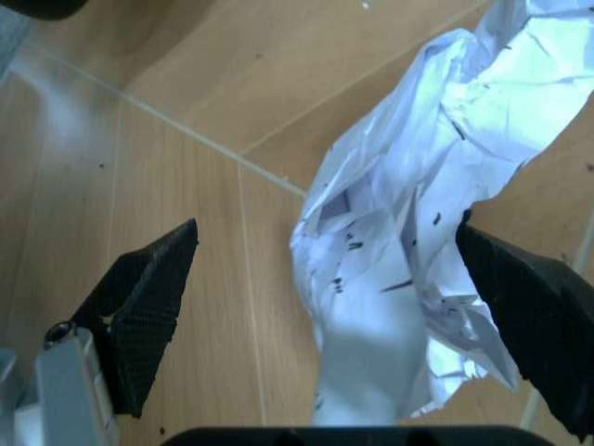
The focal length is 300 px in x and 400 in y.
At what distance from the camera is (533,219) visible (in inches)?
6.16

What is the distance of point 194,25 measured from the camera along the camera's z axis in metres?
0.34

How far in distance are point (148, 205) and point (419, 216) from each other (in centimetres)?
26.0

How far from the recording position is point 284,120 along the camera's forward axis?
247 millimetres

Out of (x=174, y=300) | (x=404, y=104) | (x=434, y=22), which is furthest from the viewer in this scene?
(x=434, y=22)

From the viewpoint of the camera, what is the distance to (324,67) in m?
0.24

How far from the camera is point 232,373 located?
0.21 meters

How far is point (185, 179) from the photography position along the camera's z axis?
281 mm

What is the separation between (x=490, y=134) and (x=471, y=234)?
0.04m

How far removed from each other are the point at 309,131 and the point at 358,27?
0.247 ft

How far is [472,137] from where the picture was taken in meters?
0.12

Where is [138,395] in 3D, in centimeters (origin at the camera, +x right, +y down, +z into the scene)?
(-3.9, 3.3, 7.7)

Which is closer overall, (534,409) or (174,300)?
(174,300)

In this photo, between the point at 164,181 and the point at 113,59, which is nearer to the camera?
the point at 164,181

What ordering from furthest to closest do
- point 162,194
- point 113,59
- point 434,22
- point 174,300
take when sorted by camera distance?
1. point 113,59
2. point 162,194
3. point 434,22
4. point 174,300

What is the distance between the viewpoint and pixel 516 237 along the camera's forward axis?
6.22 inches

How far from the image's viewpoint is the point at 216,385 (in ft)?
0.70

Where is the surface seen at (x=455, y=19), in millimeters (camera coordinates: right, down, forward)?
(113, -106, 206)

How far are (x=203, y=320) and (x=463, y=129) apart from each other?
0.20 meters

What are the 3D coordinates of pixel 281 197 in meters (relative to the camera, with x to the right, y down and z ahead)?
(-0.008, -0.016, 0.229)

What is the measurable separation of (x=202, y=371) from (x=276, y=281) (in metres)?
0.07
